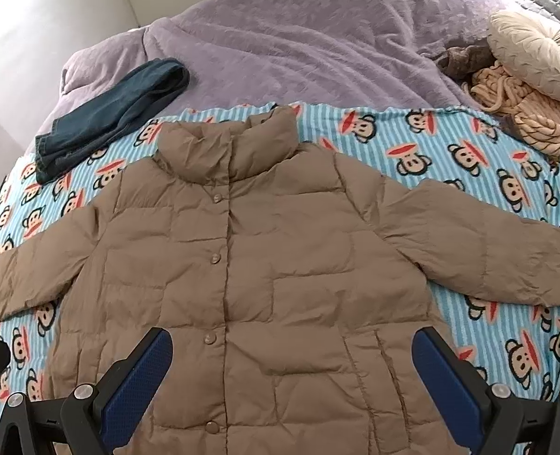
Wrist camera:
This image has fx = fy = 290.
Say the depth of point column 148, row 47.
Its depth is about 757 mm.
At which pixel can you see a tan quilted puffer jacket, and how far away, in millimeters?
column 262, row 285, 339 mm
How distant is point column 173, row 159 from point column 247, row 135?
121 mm
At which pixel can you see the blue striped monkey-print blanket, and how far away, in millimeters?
column 508, row 191, 391 mm
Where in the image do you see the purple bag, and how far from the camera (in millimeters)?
I don't see any purple bag in this image.
